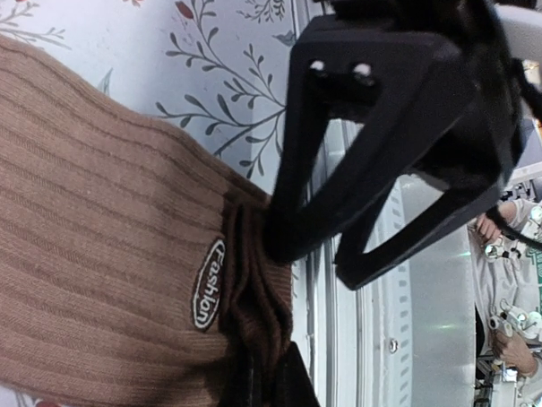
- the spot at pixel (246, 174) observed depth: 11.9 cm
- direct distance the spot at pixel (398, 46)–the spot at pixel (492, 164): 6.6 cm
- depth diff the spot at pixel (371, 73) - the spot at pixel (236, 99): -5.2 cm
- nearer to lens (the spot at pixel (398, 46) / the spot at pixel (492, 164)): The spot at pixel (398, 46)
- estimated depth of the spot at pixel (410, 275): 22.3 cm
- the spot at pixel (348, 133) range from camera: 19.5 cm
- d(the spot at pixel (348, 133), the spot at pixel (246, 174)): 10.4 cm
